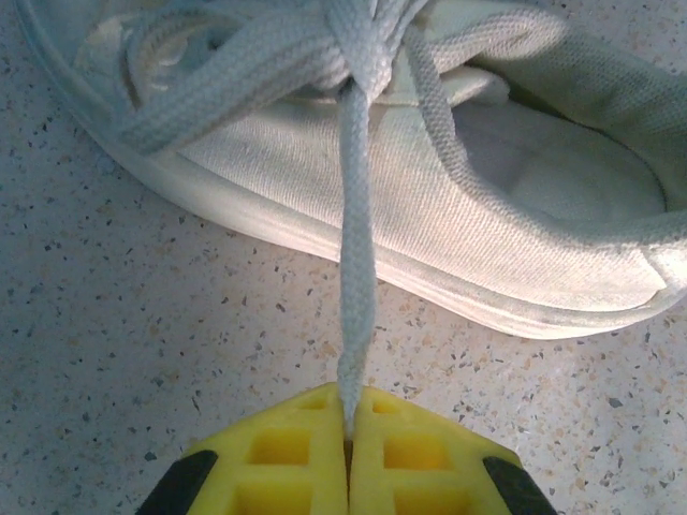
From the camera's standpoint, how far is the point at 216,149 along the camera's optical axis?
0.126 meters

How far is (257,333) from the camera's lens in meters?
0.162

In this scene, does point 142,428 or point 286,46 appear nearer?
point 286,46

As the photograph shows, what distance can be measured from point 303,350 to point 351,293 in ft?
0.296

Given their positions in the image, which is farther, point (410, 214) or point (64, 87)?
point (64, 87)

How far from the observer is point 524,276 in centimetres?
10.7

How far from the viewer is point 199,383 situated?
159mm

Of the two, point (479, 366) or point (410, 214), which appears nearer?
point (410, 214)

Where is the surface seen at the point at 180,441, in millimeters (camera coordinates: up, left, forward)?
(-69, 61, 156)

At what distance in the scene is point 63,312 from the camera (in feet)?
0.535

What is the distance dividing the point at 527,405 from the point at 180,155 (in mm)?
152

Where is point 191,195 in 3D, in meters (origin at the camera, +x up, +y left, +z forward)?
(0.021, 0.053, 0.145)

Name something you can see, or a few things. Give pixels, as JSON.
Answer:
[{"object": "laces", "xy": [354, 268]}]

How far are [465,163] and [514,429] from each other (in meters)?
0.115

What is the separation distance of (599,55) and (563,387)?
0.117 m

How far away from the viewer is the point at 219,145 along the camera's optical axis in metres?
0.125

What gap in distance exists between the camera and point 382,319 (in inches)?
6.39

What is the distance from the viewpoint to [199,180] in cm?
13.3
